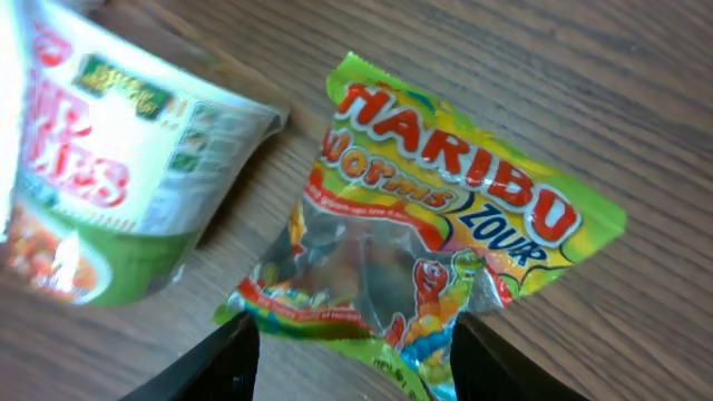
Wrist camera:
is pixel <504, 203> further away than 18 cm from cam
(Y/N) N.
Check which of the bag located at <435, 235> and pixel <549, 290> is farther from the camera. Pixel <549, 290>.
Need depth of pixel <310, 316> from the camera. 17.2 cm.
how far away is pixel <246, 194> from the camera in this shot 20.3 cm.
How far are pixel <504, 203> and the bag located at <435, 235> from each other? 3.1 cm.
